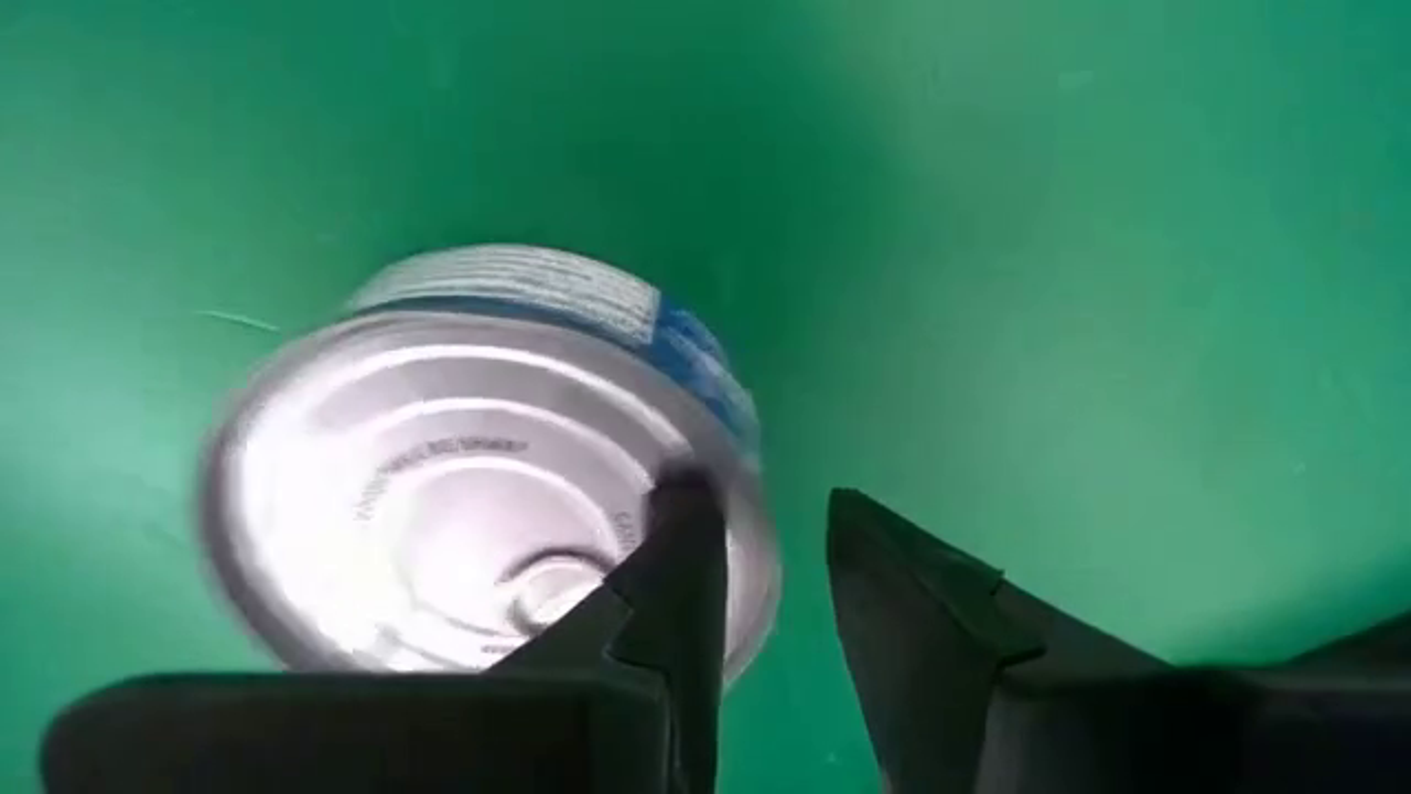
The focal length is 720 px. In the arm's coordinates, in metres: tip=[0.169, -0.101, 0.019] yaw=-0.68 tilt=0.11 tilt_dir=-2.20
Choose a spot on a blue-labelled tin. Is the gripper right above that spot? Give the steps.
Blue-labelled tin: pixel (486, 475)
Going straight down, the gripper lands at: (769, 462)
Error right in the picture ≈ -0.045 m
Error up in the picture ≈ 0.005 m
Picture right, in the arm's axes = (cos(yaw), sin(yaw)) = (cos(-0.68), sin(-0.68)) = (0.778, -0.629)
Picture up, in the arm's axes = (-sin(yaw), cos(yaw)) = (0.629, 0.778)
Move = error right × picture right + error up × picture up = -0.045 × (0.778, -0.629) + 0.005 × (0.629, 0.778) = (-0.032, 0.032) m
Goal = tip + move = (0.169, -0.101) + (-0.032, 0.032) = (0.137, -0.069) m
Distance to move = √((-0.032)² + 0.032²) = 0.045 m
Lined up (within 0.02 m)? 0.045 ≥ 0.02, so no
